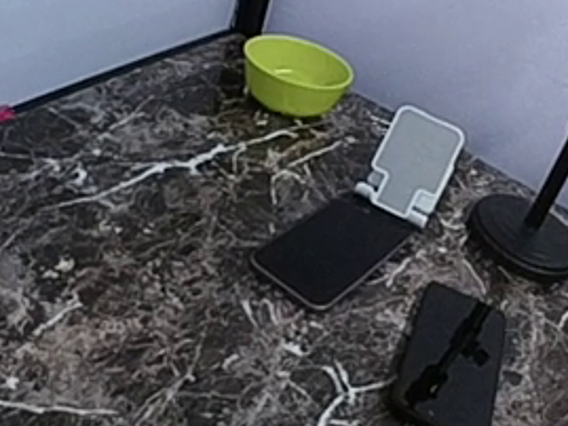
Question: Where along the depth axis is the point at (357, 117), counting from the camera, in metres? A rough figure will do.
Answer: 0.77 m.

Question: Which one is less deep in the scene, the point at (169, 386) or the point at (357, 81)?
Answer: The point at (169, 386).

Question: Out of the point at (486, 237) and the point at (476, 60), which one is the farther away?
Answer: The point at (476, 60).

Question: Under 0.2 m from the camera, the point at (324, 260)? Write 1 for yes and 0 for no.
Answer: 0

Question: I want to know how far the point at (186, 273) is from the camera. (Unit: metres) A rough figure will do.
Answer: 0.51 m.

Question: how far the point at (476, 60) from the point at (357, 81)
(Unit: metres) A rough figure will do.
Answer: 0.16 m.

